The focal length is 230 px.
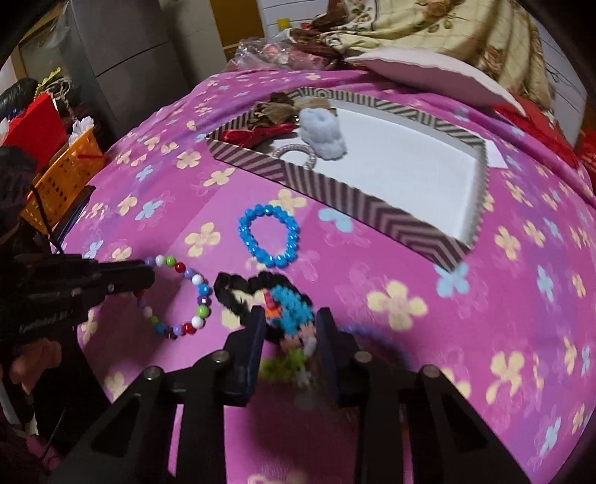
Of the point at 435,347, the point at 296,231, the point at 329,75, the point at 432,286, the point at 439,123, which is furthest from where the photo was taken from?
the point at 329,75

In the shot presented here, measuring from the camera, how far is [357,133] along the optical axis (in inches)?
10.99

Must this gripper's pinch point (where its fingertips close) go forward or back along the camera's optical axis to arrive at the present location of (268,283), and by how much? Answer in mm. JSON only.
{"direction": "forward", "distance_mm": 37}

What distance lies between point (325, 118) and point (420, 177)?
0.418 feet

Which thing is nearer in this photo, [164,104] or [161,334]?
[161,334]

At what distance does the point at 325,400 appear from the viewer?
123mm

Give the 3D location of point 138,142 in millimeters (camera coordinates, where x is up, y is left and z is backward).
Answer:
(301, 398, -456)

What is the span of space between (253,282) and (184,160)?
0.252 metres

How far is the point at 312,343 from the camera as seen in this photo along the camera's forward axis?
13.2cm

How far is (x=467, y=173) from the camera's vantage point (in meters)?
0.211

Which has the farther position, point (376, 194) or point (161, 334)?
point (376, 194)

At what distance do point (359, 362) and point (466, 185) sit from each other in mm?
258

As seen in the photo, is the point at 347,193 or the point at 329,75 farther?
the point at 329,75

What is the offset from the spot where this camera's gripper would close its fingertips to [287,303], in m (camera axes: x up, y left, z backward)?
(0.006, 0.001, -0.013)

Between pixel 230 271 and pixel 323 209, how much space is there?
0.338ft

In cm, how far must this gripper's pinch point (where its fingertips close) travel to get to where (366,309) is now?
6.0

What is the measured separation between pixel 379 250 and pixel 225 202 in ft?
0.544

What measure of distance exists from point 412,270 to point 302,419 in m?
0.137

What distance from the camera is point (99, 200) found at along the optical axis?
325 millimetres

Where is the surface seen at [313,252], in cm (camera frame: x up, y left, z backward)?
(0.2, -2.1, -18.6)

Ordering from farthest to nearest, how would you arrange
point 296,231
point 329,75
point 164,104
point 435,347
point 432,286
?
point 164,104 > point 329,75 > point 296,231 > point 432,286 > point 435,347

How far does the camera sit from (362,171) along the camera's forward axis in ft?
0.761

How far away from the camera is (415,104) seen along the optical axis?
339 mm

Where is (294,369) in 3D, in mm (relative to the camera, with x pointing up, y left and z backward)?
(-70, -4, -127)

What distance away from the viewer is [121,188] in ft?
1.053

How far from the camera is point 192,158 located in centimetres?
31.0

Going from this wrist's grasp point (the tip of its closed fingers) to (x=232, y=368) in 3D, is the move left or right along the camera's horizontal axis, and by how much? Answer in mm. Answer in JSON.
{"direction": "left", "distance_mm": 22}
